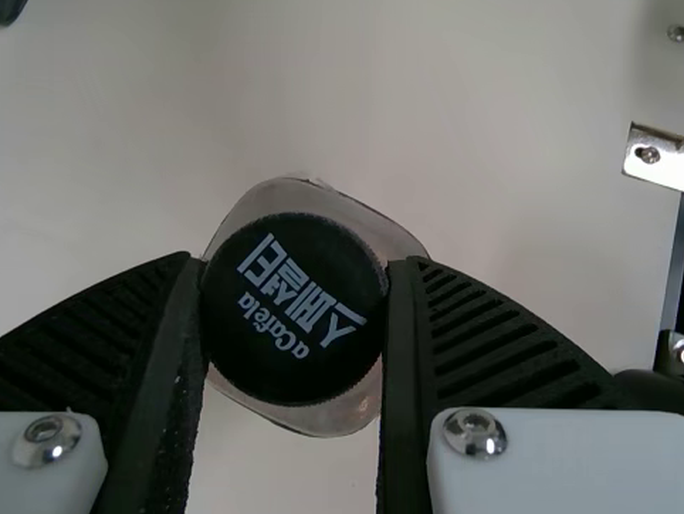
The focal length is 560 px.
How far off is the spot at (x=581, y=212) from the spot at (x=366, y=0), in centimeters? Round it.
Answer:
About 20 centimeters.
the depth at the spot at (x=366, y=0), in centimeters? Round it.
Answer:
About 37 centimeters.
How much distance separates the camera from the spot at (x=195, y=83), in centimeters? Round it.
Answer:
About 36 centimeters.
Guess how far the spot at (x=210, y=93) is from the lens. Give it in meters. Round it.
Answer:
About 0.36 meters.
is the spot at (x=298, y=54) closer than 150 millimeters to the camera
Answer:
Nope.
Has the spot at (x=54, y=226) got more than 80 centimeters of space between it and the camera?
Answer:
Nope.
